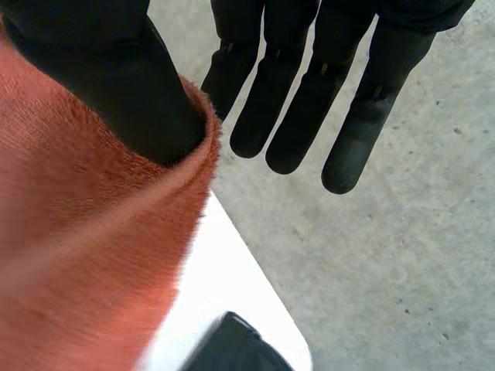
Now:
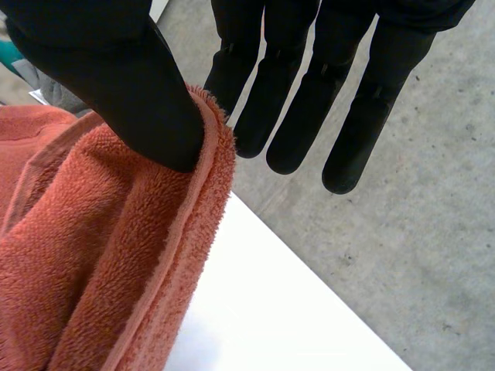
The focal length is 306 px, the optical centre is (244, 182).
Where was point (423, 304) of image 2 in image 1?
[282, 211]
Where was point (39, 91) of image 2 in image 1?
out of view
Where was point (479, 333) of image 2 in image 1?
[317, 240]
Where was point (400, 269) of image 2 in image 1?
[272, 176]
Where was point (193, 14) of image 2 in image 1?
out of view
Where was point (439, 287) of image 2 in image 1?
[299, 197]
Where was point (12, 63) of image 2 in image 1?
out of view
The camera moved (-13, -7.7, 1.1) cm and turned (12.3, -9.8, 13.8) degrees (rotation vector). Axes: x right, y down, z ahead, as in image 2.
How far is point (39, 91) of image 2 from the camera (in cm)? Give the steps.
Same point in image 1: out of view, so can't triangulate
Estimated depth: about 49.0 cm
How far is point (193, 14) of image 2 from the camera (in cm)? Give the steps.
Same point in image 1: out of view, so can't triangulate
Estimated depth: about 79.7 cm
